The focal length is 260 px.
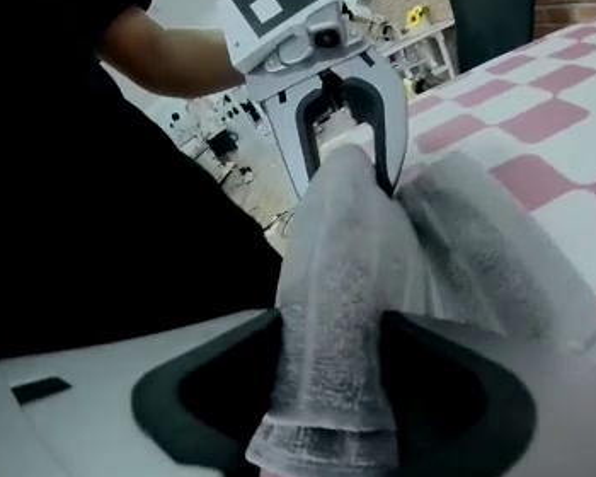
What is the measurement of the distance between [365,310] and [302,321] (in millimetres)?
26

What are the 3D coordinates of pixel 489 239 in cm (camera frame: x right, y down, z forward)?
(12.4, 0.5, 14.2)

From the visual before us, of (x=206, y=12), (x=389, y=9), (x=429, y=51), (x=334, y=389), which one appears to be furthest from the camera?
(x=206, y=12)

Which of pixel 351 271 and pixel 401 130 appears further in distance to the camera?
pixel 401 130

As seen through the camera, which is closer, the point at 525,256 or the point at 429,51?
the point at 525,256

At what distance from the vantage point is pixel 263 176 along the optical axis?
146.48 inches

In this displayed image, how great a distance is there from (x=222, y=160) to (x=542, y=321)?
423.9 centimetres

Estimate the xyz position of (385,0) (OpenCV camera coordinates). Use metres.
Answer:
(0.868, -2.516, 1.919)

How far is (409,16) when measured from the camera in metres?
1.274

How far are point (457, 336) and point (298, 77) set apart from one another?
18.9 centimetres

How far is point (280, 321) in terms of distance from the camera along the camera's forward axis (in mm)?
101

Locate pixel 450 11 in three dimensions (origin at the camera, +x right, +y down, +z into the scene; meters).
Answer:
(0.839, -1.274, 0.942)

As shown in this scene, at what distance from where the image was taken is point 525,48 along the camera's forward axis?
274 mm

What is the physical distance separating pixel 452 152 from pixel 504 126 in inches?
2.64

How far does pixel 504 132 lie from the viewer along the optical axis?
0.632ft

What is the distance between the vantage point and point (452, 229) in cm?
16.2

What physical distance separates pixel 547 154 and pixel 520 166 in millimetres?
27

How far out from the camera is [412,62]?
4.111ft

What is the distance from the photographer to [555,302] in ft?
0.304

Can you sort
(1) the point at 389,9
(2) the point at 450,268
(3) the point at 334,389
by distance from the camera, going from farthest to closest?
1. (1) the point at 389,9
2. (2) the point at 450,268
3. (3) the point at 334,389

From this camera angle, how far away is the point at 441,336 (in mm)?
72

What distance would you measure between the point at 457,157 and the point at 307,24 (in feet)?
0.578

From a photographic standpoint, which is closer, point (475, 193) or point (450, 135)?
point (475, 193)
